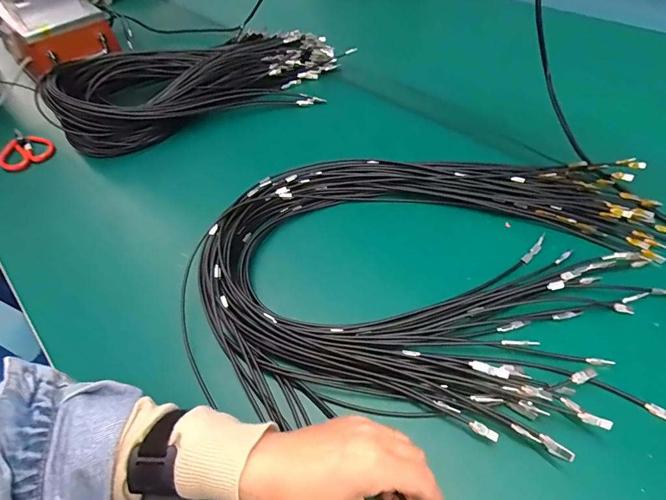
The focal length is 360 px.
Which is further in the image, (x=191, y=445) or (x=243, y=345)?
(x=243, y=345)

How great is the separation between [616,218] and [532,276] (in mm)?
156

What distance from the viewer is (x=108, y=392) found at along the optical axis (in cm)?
30.7

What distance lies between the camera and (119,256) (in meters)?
1.16

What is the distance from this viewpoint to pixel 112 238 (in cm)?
107.3

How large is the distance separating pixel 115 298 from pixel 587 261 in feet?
4.65

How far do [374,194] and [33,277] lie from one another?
1262mm

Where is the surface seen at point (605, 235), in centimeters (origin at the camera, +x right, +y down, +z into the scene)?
(33.5, -1.8, 44.8)

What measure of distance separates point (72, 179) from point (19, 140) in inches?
6.54

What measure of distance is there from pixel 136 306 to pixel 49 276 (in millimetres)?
289

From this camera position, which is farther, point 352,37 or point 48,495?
point 352,37

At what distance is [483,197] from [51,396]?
501 mm

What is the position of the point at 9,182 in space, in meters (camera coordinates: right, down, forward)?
(-0.754, -0.158, 0.849)

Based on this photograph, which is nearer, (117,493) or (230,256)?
(117,493)

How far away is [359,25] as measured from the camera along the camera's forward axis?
1.48m

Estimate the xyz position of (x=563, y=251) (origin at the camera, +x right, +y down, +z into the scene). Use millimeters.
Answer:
(274, 2, 434)

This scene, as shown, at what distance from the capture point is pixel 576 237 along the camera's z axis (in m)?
0.44

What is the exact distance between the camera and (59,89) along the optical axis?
0.57 metres

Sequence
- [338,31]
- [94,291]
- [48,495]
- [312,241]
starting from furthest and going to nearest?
[338,31] > [94,291] > [312,241] > [48,495]

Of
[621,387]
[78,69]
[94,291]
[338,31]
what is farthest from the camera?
[338,31]

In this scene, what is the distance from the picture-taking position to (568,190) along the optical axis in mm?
477

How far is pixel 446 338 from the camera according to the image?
0.37m

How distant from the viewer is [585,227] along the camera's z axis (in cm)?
46.0
